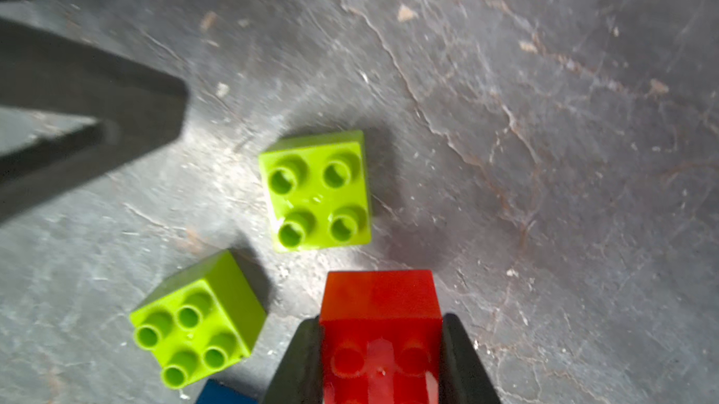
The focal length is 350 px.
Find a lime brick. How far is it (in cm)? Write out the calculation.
Position in the image: (317, 193)
Edges: (268, 196), (367, 186)
Apparent size = √((367 − 268)² + (196 − 186)²) = 100 px
Actual size ≈ 3.1 cm
Depth = focal length × actual size ÷ apparent size = 350 × 3.1 ÷ 100 = 10.8 cm
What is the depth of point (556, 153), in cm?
12.6
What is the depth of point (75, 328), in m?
0.144
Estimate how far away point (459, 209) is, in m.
0.131
